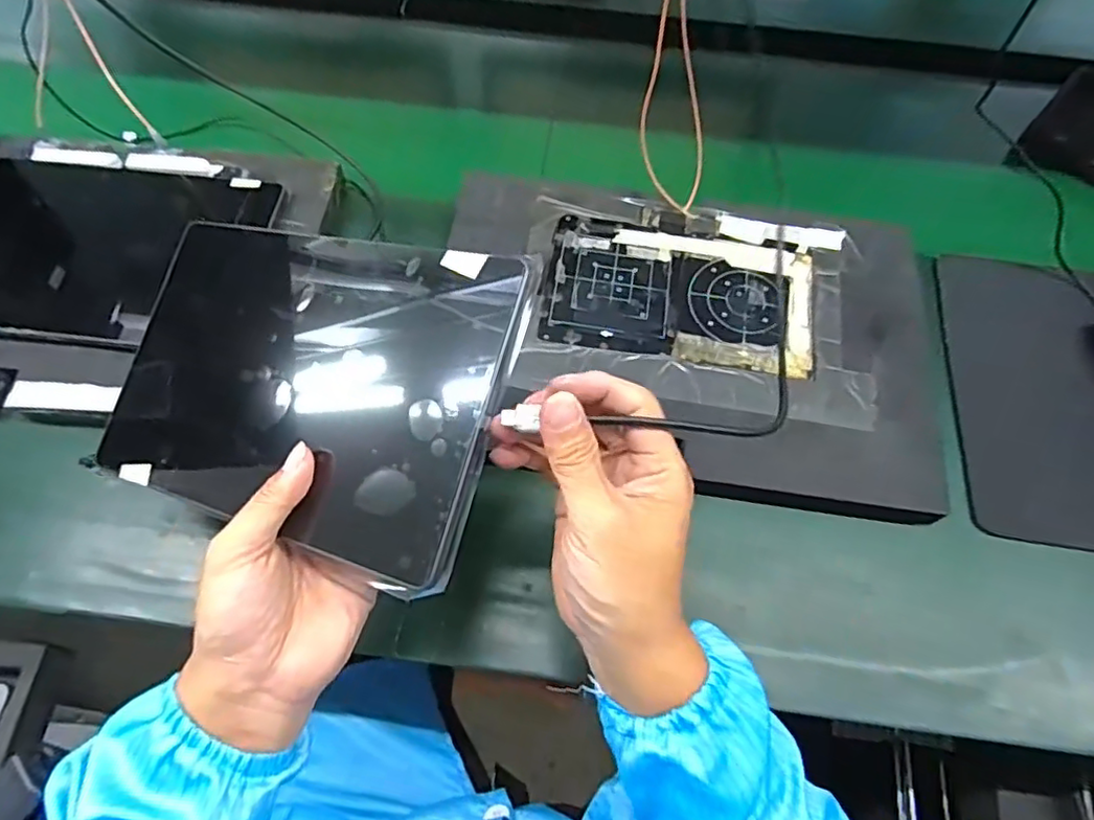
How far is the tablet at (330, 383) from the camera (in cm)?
35.6
